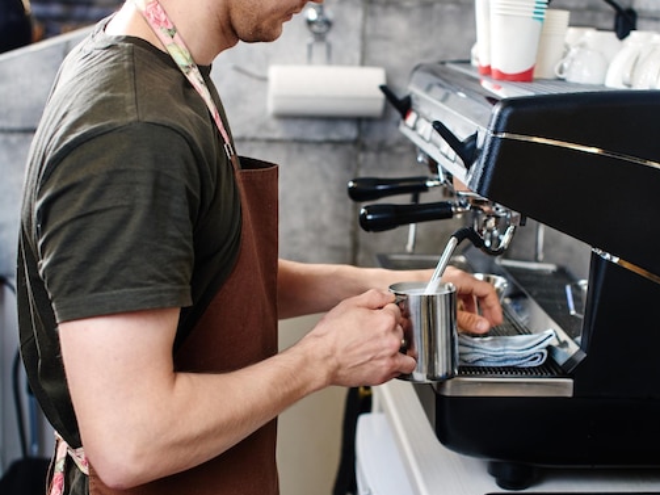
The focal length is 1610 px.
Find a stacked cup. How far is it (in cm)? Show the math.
Location: (551, 42)
Edge pixels: (543, 76), (560, 9)
Size in pixels = √((560 - 543)² + (76 - 9)²) = 69 px
Actual size ≈ 10.3 cm
Distance = focal length · actual size / size in pixels = 1610 · 10.3 / 69 = 240.3 cm
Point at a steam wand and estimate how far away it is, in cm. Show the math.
Location: (450, 252)
Edge pixels: (425, 288), (479, 235)
Size in pixels = √((479 - 425)² + (288 - 235)²) = 76 px
Actual size ≈ 9.6 cm
Distance = focal length · actual size / size in pixels = 1610 · 9.6 / 76 = 203.4 cm
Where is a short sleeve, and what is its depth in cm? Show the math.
Location: (120, 223)
Edge pixels: (85, 315), (154, 126)
Size in pixels = √((154 - 85)² + (315 - 126)²) = 201 px
Actual size ≈ 21.3 cm
Distance = focal length · actual size / size in pixels = 1610 · 21.3 / 201 = 170.6 cm
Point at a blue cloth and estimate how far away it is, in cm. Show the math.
Location: (505, 349)
Edge pixels: (459, 352), (549, 344)
Size in pixels = √((549 - 459)² + (352 - 344)²) = 90 px
Actual size ≈ 12.0 cm
Distance = focal length · actual size / size in pixels = 1610 · 12.0 / 90 = 214.7 cm
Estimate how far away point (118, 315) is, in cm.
170.3
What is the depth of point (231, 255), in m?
1.897
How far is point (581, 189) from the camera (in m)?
1.985
